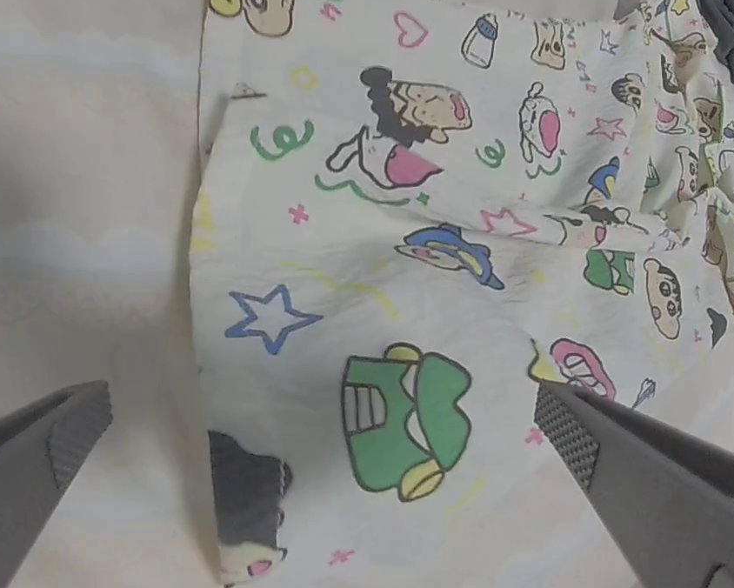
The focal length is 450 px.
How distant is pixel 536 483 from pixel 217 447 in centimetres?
16.4

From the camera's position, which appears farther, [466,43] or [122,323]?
[466,43]

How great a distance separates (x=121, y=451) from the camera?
131 millimetres

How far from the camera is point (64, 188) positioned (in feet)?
0.423

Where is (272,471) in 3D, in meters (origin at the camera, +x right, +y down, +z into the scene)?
(-0.022, 0.044, 0.109)

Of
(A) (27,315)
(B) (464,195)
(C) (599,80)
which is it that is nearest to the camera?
(A) (27,315)

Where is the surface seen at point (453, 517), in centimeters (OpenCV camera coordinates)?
(2.8, 7.3, 14.4)

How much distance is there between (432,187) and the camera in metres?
0.173

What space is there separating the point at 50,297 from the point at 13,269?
15 millimetres

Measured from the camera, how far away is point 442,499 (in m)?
0.135

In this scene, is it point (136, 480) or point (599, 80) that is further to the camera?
point (599, 80)

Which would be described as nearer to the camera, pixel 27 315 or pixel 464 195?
pixel 27 315

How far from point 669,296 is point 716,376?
129mm

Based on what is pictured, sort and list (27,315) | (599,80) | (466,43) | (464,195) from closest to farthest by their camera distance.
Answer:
(27,315)
(464,195)
(466,43)
(599,80)

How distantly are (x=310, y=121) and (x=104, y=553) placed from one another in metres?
0.159

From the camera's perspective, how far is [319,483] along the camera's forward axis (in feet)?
0.378

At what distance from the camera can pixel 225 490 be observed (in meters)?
0.105

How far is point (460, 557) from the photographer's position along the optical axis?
184 millimetres

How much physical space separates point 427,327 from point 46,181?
0.135m

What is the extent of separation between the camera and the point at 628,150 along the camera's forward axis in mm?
279

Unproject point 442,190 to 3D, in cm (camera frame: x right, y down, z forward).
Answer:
(3.0, -4.0, 17.5)

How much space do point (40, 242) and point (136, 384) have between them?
5.5 cm

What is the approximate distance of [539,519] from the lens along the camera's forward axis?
207mm
